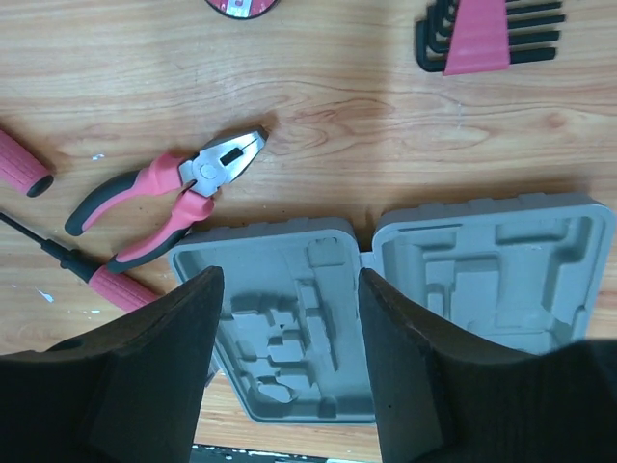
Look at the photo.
Q: If a sideways scanning beam hits the pliers at (222,161) after the screwdriver at (120,289), is it travelling toward the left or right?
A: right
Q: If you read the image row by row starting at the top edge, which of the pliers at (222,161) or the screwdriver at (120,289) comes up first?
A: the pliers
Q: To tow the screwdriver at (120,289) farther from the pliers at (222,161), which way should the robot drag it, left or right?
A: left
